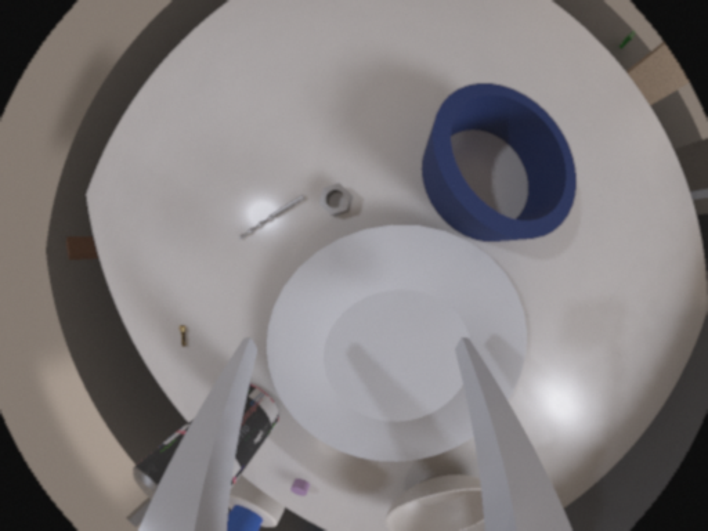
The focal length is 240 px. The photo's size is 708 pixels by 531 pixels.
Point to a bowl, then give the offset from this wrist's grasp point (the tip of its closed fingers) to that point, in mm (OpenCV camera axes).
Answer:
(439, 505), offset (95, 233, 49)

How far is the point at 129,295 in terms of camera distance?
206 millimetres

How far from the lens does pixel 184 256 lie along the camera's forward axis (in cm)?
18.5

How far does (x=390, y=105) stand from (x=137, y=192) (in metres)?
0.298

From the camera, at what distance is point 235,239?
0.174 metres

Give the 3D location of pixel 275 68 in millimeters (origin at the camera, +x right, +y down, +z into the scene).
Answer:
(-74, -186, 162)

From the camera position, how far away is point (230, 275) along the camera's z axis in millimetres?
177

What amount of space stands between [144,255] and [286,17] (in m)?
0.319

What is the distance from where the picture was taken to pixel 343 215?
16.1 cm

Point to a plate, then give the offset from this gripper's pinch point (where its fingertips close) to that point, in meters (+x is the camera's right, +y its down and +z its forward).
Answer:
[392, 340], offset (0.025, 0.013, 0.048)

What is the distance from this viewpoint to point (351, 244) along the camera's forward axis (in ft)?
0.482

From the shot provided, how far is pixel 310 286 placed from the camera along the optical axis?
0.154 meters

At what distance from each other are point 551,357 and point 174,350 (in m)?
0.366

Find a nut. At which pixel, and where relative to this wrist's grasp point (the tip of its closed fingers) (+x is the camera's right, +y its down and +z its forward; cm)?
(329, 194), offset (-1.7, -8.8, 4.7)

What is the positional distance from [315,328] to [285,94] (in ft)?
0.634

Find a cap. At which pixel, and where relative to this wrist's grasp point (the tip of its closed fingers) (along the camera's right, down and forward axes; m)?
[300,487], offset (-0.058, 0.198, 0.063)

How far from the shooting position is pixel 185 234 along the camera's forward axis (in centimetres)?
18.3

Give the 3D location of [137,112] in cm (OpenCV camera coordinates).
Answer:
(-32.7, -23.1, 19.6)

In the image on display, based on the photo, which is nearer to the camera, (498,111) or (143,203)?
(498,111)

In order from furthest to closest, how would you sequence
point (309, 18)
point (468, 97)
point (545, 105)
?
1. point (309, 18)
2. point (545, 105)
3. point (468, 97)

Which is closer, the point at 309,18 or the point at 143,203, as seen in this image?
the point at 309,18
